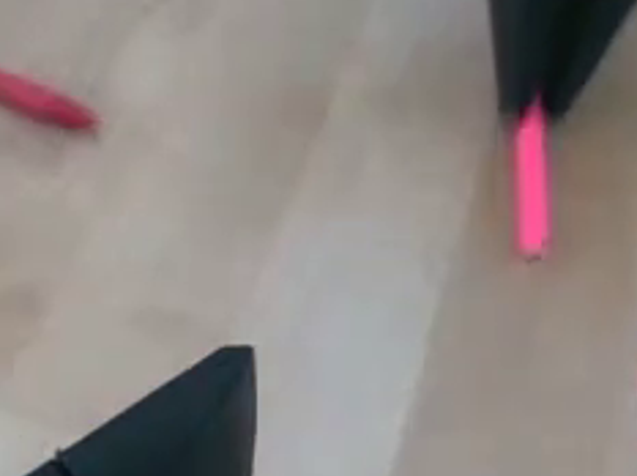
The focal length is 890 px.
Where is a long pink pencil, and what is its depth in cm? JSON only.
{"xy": [526, 140], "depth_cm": 24.2}
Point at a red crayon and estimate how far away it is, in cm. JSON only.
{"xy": [23, 94], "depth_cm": 24.6}
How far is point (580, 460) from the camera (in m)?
0.209
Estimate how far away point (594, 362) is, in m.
0.222
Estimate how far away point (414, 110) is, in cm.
25.9
